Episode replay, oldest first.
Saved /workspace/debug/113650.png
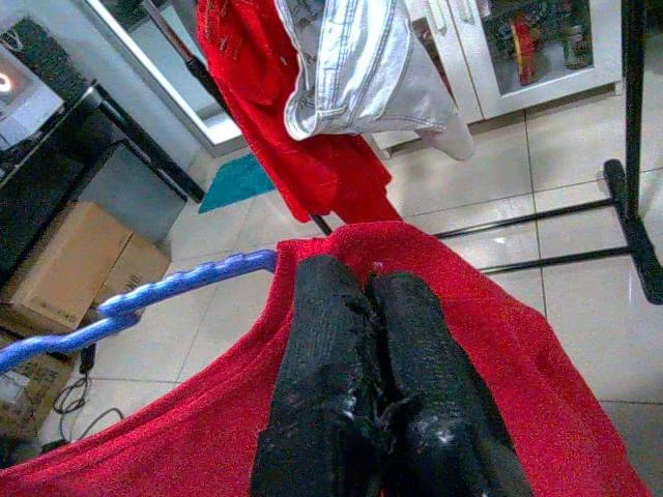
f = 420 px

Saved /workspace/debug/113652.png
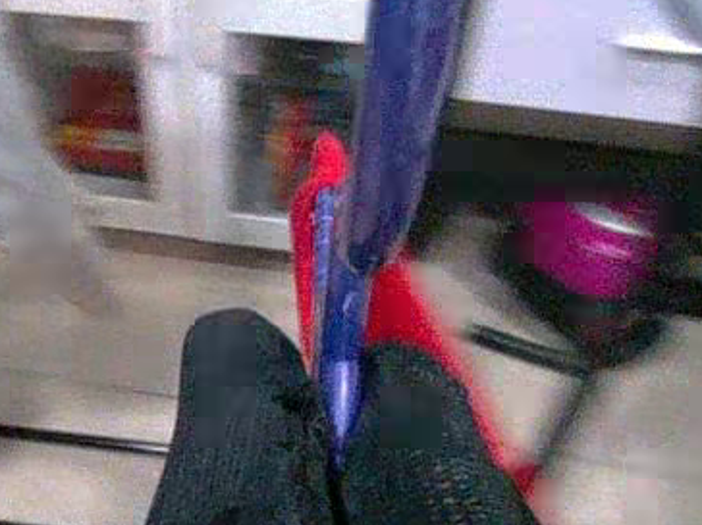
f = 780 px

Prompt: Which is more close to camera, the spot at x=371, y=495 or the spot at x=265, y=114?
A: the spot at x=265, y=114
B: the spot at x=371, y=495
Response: B

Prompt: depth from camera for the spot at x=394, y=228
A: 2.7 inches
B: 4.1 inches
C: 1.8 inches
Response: A

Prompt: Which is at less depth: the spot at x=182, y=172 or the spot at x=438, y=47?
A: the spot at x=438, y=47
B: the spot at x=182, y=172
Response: A

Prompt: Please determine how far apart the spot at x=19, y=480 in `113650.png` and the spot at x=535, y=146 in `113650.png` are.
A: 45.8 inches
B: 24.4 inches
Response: A

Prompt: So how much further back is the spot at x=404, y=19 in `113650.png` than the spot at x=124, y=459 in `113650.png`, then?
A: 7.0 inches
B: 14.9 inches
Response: B

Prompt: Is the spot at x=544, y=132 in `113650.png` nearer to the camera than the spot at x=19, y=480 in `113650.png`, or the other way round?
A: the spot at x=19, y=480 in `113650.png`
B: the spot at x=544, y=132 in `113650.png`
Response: A

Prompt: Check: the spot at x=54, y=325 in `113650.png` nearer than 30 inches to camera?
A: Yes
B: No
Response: B

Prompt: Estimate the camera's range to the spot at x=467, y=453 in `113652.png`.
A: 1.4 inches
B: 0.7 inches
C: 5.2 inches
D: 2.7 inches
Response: D

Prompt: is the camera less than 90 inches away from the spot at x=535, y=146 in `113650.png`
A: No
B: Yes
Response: B

